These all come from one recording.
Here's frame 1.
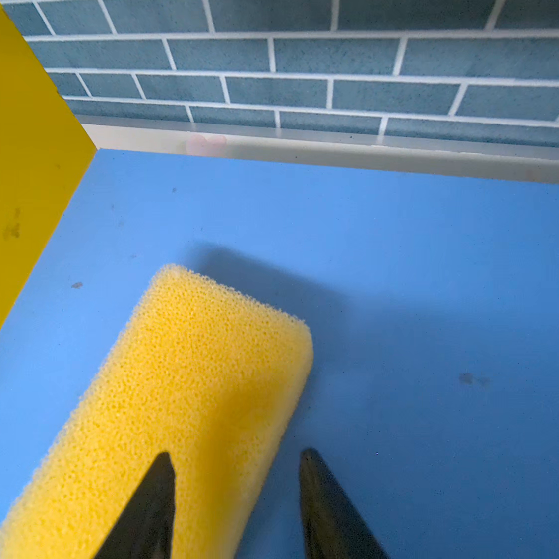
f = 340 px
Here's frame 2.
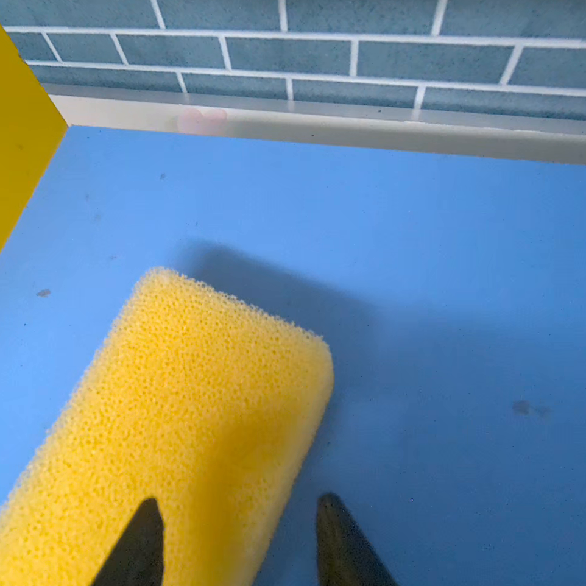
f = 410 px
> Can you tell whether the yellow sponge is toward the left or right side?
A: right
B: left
B: left
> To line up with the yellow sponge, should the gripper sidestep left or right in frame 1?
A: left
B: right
A: left
